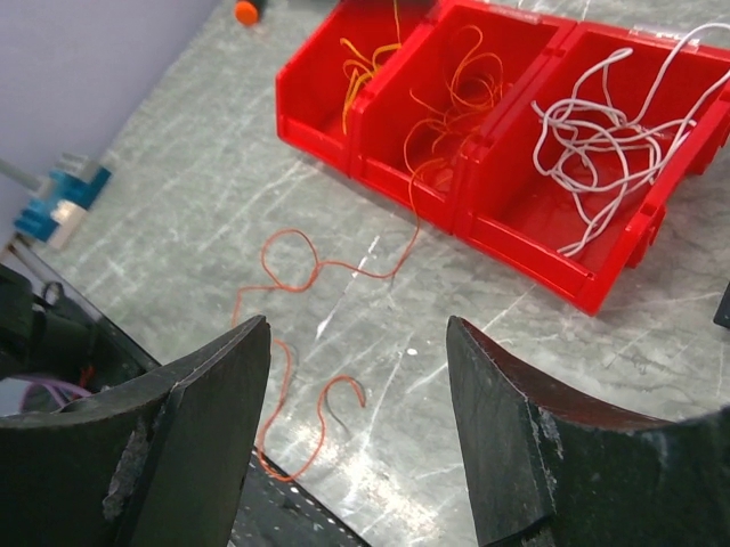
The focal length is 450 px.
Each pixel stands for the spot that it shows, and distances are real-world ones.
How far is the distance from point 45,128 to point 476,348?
0.76m

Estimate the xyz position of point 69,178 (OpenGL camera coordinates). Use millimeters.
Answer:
(-423, 129, -616)

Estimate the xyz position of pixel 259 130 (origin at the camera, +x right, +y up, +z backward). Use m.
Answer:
(-0.141, 0.174, -0.550)

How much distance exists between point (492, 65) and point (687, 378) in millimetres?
312

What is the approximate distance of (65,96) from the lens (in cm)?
64.3

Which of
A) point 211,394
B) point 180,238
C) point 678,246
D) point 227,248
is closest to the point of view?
point 211,394

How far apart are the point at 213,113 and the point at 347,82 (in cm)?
21.4

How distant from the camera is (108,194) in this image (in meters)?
0.62

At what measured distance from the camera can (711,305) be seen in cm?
29.5

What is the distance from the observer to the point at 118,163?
25.47 inches

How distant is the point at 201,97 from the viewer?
63.2 cm

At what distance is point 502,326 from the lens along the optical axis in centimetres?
34.2

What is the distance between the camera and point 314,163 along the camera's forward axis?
19.32 inches

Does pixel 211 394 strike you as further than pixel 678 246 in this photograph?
No

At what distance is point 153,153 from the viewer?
0.62 metres

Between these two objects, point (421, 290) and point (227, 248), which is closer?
point (421, 290)

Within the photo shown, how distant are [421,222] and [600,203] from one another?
14.7 centimetres
